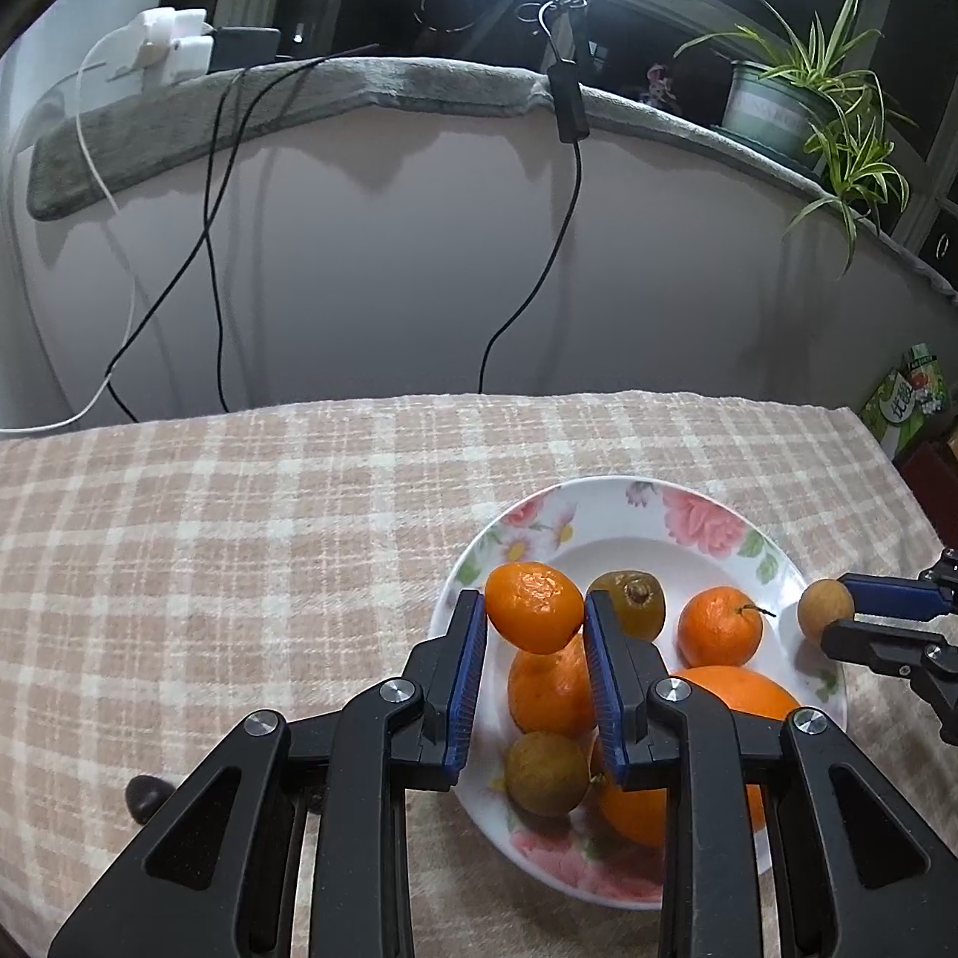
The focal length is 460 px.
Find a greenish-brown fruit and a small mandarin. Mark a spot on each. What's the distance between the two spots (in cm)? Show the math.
Greenish-brown fruit: pixel (628, 603), depth ≈ 16.3 cm
Small mandarin: pixel (533, 607), depth ≈ 11.2 cm
Gap in the image plane ≈ 3.7 cm
Depth gap = 16.3 - 11.2 = 5.1 cm
Total distance = sqrt(gap in the image plane^2 + depth gap^2) = sqrt(3.7^2 + 5.1^2) = 6.3 cm
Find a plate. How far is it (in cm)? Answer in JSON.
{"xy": [691, 504], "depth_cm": 20.8}
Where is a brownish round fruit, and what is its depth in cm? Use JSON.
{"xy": [545, 773], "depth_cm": 11.1}
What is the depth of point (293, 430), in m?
0.221
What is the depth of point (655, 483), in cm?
20.7
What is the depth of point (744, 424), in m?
0.324
